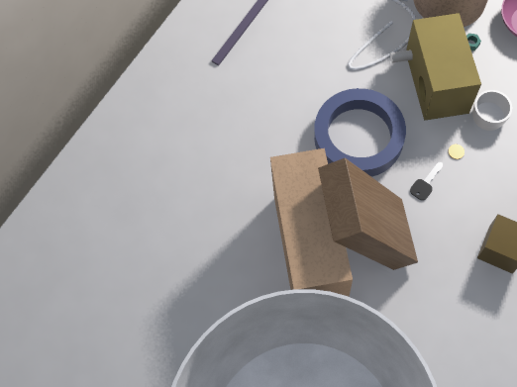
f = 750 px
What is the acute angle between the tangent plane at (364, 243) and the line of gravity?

0°

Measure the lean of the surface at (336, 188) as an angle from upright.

63°

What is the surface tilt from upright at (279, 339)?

16°

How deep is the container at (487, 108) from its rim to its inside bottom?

2.3 cm

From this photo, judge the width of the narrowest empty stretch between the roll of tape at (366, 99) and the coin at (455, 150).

5.3 cm

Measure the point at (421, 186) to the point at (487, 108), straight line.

13.4 cm

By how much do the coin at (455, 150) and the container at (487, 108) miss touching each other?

3.4 cm

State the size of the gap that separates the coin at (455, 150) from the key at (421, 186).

1.4 cm

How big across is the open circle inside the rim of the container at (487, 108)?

3.9 cm

